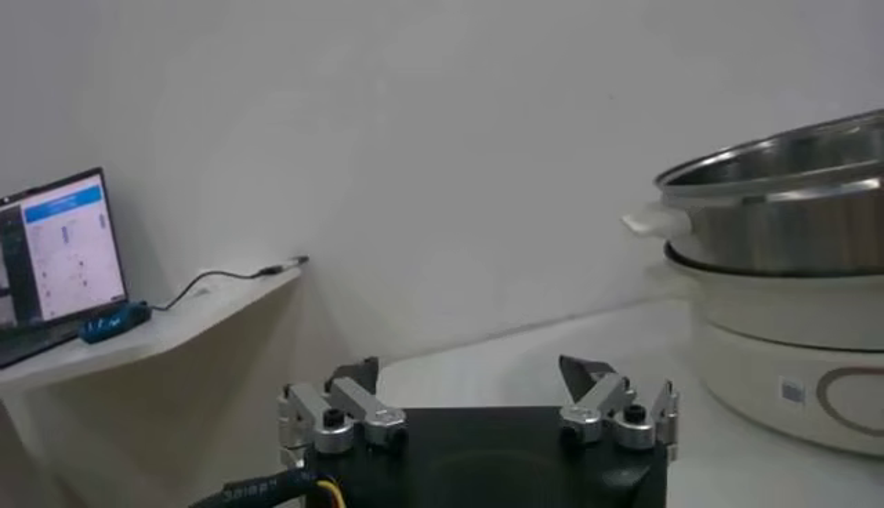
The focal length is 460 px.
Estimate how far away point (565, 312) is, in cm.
75.3
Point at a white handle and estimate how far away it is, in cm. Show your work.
Location: (660, 221)
Endpoints: (622, 220), (689, 220)
Size in the image = 689 - 622 = 67 px
Physical size ≈ 6.2 cm
Distance = focal length × physical size / size in the image = 460 × 6.2 / 67 = 42.6 cm
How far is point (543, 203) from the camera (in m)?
0.721
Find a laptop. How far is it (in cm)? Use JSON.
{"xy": [62, 285], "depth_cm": 79.7}
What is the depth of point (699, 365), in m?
0.456
